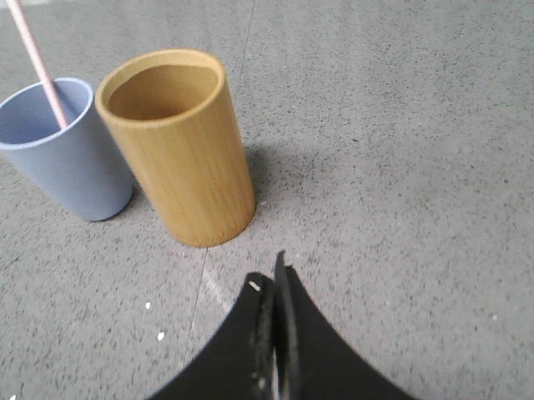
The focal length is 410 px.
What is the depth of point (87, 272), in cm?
33.1
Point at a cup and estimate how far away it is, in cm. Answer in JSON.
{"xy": [77, 164], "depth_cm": 29.8}
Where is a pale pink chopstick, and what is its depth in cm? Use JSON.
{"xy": [32, 45], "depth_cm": 30.1}
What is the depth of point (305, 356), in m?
0.072
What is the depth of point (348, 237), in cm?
32.0
